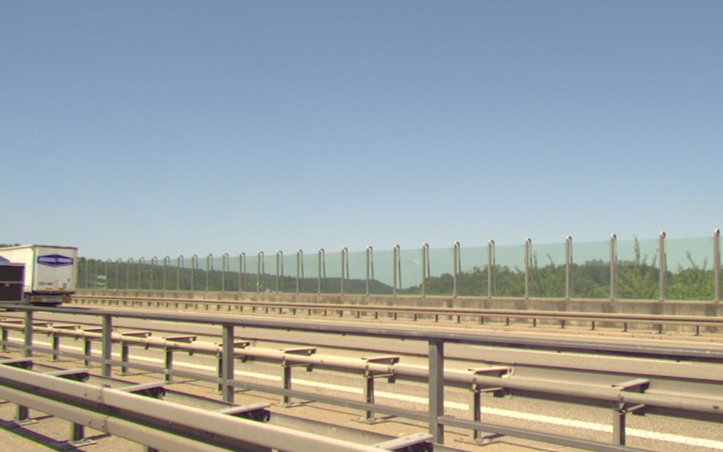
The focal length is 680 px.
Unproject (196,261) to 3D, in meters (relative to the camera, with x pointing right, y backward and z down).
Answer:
(-11.16, -49.21, 2.47)

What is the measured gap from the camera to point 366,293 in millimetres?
35325

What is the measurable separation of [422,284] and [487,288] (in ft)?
12.4

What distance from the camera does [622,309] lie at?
2453cm

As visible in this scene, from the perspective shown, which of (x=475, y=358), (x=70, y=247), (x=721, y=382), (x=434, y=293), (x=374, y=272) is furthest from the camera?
(x=70, y=247)

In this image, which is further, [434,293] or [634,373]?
[434,293]

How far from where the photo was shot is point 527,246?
28141 millimetres

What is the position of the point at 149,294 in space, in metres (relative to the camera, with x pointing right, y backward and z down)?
(-15.44, -53.34, 5.03)

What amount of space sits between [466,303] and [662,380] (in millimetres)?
19768

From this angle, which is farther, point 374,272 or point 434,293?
point 374,272

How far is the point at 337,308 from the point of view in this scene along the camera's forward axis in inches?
1379

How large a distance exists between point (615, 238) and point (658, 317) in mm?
3471

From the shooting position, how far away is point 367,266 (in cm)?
3548

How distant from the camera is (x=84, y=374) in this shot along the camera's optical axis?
10.3 meters

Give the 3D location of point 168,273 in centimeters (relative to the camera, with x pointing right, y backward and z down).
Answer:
(-1373, -5203, 343)

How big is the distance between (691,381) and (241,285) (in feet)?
119

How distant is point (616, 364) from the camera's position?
1331 cm

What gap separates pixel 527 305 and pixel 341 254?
40.2 ft

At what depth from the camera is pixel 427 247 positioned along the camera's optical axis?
3278cm

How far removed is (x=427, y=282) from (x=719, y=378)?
2217 centimetres

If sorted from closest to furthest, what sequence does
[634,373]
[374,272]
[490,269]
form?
[634,373], [490,269], [374,272]

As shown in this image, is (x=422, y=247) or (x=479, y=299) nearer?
(x=479, y=299)

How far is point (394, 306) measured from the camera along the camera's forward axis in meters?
33.7
